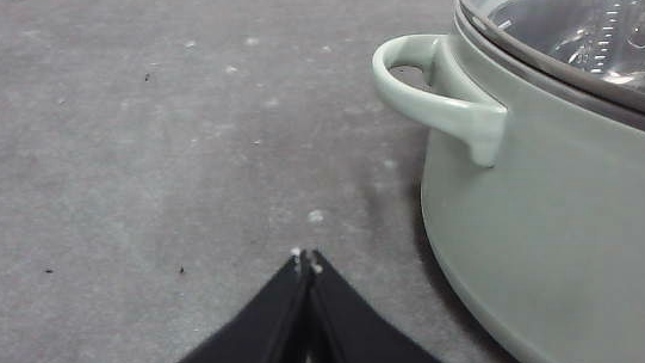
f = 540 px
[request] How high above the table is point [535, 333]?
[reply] 41 millimetres
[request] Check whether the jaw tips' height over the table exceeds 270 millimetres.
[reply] no
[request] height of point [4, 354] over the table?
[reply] 0 millimetres
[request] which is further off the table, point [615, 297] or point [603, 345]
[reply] point [615, 297]
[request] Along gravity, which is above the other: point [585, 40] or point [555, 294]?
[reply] point [585, 40]
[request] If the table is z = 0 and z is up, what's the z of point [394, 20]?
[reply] 0 millimetres
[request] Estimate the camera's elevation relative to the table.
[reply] 214 millimetres
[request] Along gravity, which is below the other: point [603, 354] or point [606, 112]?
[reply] point [603, 354]
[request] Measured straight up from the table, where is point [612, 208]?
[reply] 107 millimetres
